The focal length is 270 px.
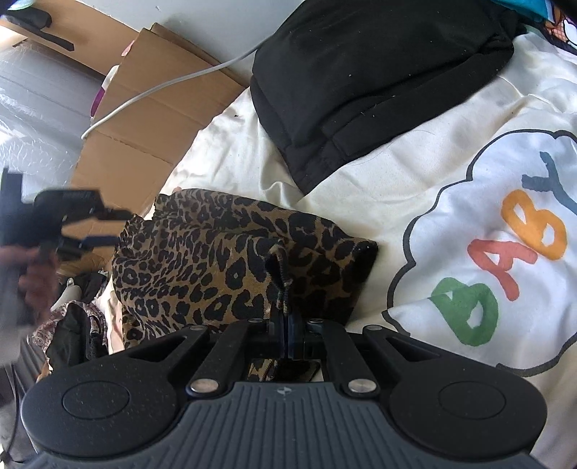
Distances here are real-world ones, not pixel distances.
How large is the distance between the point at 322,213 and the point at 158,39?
368mm

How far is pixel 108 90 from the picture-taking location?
0.312 m

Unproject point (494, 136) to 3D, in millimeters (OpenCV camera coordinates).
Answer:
(132, -73, 121)

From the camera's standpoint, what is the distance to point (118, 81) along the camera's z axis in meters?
0.305

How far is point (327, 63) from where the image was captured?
193 mm

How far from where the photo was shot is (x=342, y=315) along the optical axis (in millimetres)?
160

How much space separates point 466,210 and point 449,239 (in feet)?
0.064

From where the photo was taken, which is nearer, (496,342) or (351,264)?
(496,342)

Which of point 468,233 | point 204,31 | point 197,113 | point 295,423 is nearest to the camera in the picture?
point 295,423

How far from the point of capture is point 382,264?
154mm

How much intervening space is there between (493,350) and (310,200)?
0.552ft

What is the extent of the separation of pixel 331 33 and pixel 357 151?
0.152 m

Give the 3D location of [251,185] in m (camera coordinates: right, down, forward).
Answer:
(-0.038, -0.066, 0.267)

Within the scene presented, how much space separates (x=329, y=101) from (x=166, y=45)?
31.0 cm

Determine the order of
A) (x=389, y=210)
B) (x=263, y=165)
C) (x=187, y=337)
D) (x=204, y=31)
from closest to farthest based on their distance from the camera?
1. (x=187, y=337)
2. (x=389, y=210)
3. (x=263, y=165)
4. (x=204, y=31)

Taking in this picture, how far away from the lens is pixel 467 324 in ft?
0.359

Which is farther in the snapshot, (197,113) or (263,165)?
(197,113)

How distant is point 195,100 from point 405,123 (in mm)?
378

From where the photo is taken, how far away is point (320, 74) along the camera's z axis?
195mm

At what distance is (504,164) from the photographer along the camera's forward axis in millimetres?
109

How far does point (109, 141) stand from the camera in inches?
16.38

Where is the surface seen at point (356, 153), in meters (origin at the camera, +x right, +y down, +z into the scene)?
(0.050, -0.072, 0.185)

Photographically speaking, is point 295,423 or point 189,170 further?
point 189,170
